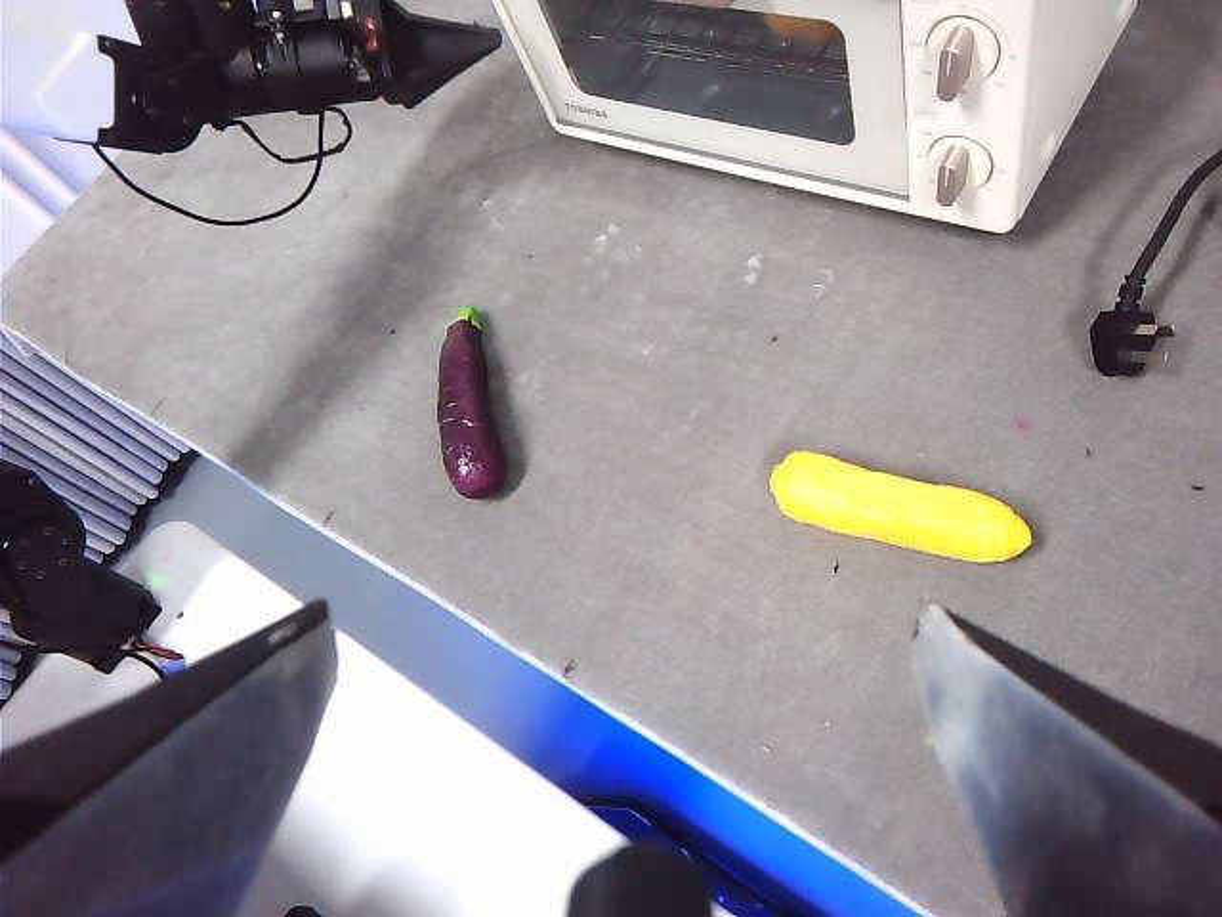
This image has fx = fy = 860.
How wide does the hand have to open to take the eggplant?
0.033 metres

Along whichever side is longest, how long is the yellow vegetable?
0.132 metres

Compared to 0.053 metres, is the yellow vegetable wider? (Y/N)
N

